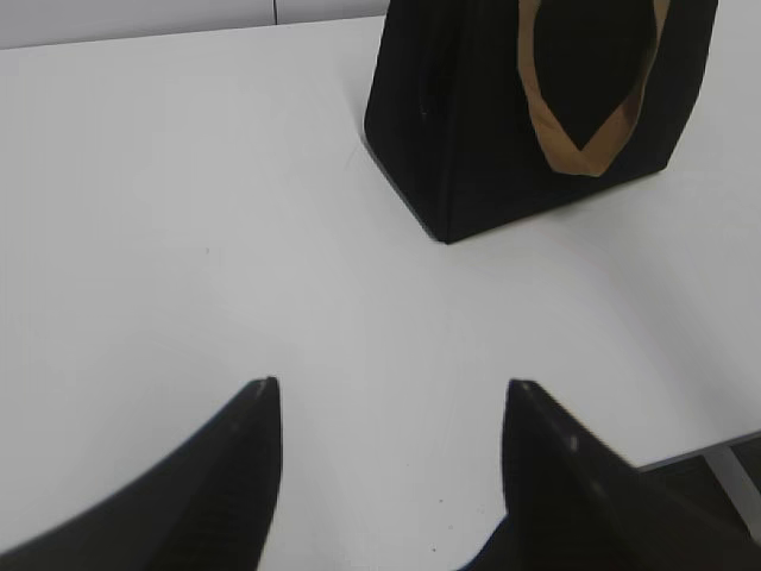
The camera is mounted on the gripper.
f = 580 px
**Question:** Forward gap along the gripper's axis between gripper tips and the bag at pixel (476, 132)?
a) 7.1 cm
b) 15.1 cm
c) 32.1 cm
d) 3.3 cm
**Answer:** c

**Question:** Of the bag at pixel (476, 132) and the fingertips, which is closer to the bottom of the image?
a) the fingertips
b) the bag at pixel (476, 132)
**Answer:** a

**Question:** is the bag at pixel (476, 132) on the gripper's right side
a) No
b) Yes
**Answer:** b

